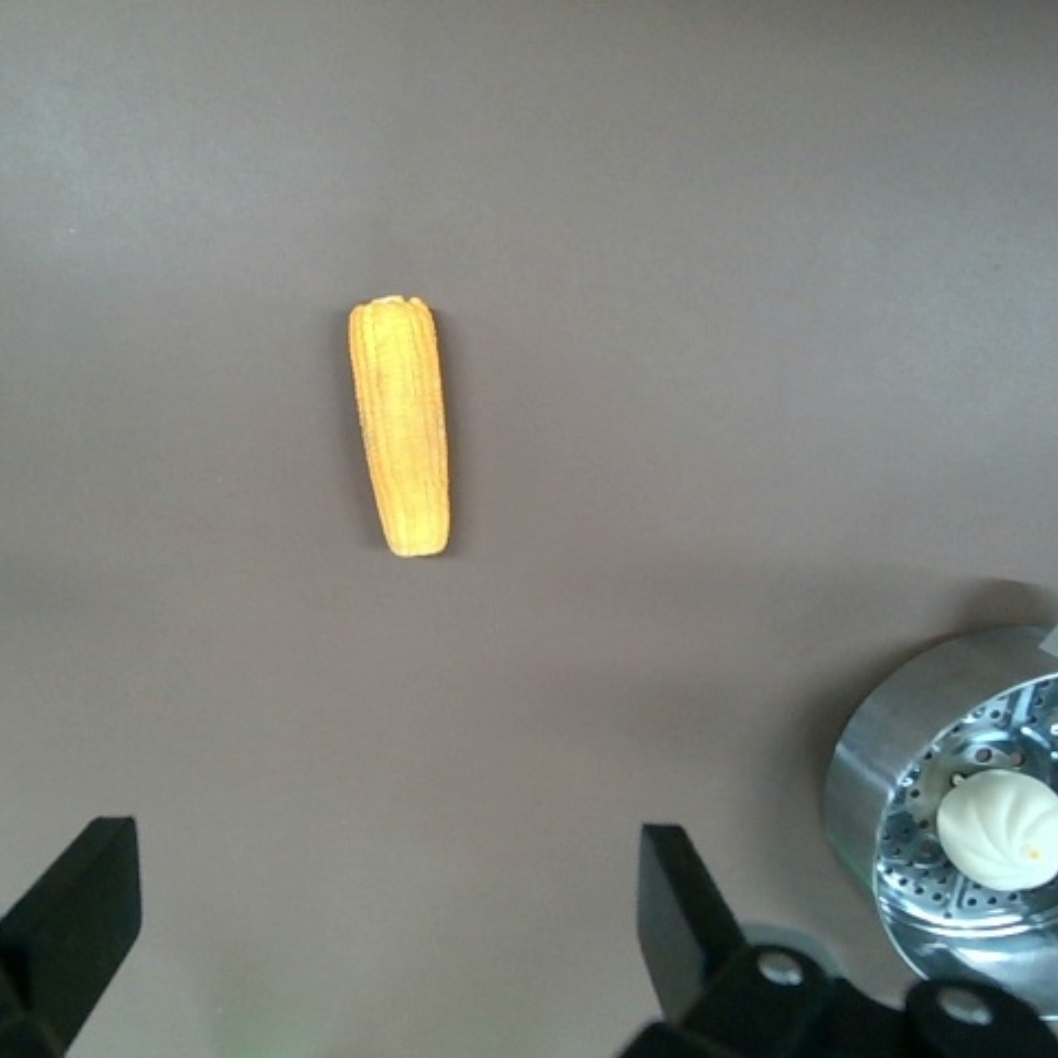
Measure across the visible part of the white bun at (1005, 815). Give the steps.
Real size ~ 7.8 cm
Endpoints: (1005, 770), (1005, 891)
Apparent size = 891 - 770 = 121 px
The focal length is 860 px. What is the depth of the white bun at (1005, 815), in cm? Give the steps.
Depth = focal length * real size / apparent size = 860 * 7.8 / 121 = 55.4 cm
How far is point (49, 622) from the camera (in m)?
0.573
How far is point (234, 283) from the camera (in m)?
0.521
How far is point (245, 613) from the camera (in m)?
0.570
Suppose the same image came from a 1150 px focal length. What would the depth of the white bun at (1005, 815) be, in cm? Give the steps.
Depth = focal length * real size / apparent size = 1150 * 7.8 / 121 = 74.1 cm
